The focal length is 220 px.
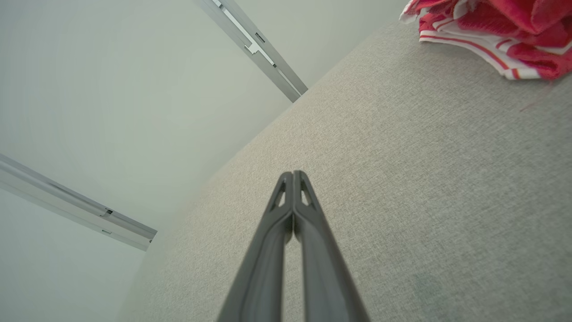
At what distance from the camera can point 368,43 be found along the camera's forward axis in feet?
1.29

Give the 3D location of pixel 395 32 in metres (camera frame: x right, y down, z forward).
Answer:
(0.173, -0.200, 0.341)

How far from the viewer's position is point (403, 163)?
19.2cm

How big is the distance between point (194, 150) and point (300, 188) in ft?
2.89

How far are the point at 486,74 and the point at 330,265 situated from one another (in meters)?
0.23

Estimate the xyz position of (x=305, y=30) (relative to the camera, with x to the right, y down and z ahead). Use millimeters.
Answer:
(62, -398, 674)

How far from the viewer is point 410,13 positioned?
0.22m

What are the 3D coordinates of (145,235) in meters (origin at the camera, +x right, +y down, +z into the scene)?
(-0.685, 0.374, 1.063)

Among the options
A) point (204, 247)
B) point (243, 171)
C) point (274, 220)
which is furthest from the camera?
point (243, 171)

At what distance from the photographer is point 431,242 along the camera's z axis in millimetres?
149

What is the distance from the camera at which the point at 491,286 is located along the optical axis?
12.0 centimetres

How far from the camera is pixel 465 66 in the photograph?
0.665ft

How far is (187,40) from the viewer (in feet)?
2.20

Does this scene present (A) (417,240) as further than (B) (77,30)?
No

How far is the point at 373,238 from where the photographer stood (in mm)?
176

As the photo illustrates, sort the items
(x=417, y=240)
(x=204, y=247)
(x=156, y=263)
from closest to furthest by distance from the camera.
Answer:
(x=417, y=240) < (x=204, y=247) < (x=156, y=263)

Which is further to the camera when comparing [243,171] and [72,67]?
[72,67]

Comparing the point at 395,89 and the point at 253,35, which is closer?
the point at 395,89

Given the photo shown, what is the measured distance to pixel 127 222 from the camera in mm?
1043

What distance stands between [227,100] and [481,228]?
771 millimetres

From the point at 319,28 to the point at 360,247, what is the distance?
2.249 ft

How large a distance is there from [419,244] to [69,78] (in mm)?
1022

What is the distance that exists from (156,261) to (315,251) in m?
0.55
